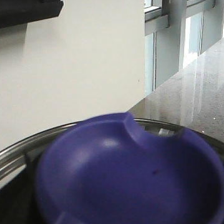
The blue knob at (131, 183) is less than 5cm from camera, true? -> Nope.
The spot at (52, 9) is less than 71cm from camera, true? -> Yep.
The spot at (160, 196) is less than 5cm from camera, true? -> Nope.
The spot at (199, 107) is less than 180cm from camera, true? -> Yep.
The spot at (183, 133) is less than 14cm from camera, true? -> Yep.
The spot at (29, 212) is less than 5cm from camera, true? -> Nope.
